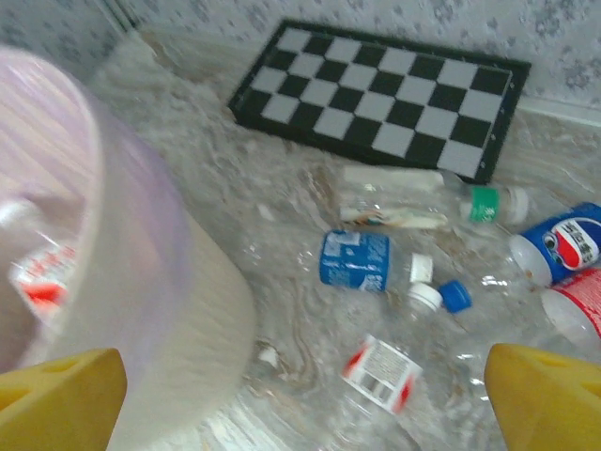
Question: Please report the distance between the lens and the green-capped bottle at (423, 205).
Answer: 40.3 centimeters

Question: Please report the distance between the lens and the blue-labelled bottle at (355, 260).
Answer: 37.0 centimeters

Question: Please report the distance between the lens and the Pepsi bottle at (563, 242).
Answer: 34.2 centimeters

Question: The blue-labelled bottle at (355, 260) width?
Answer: 5.8 centimeters

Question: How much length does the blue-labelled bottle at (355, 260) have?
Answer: 23.5 centimeters

